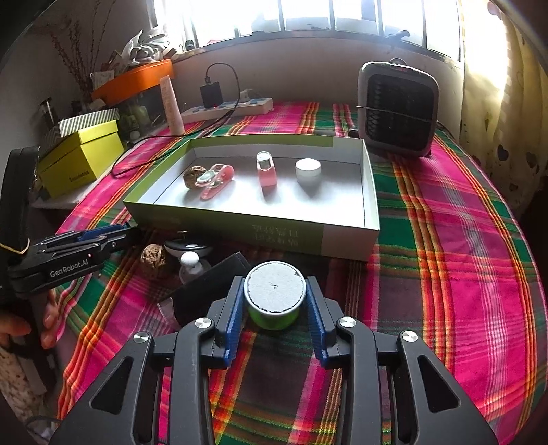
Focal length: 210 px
In terms of distance from the camera, does the point at [308, 88] exceed the point at [339, 317]? Write 1 for yes and 0 for no.

1

In terms of distance from the camera, does the point at [386, 341] exceed the point at [251, 391]? Write 1 for yes and 0 for no.

0

In terms of distance from the camera, does the point at [193, 164] exceed the point at [332, 270]? Write 1 for yes and 0 for no.

1

What's the z-distance of the point at [258, 262] from the camera (inches)?

About 6.3 inches.

Measure how far the point at [308, 88] and the point at [339, 317] are from each other. Use inches.

About 23.7 inches.

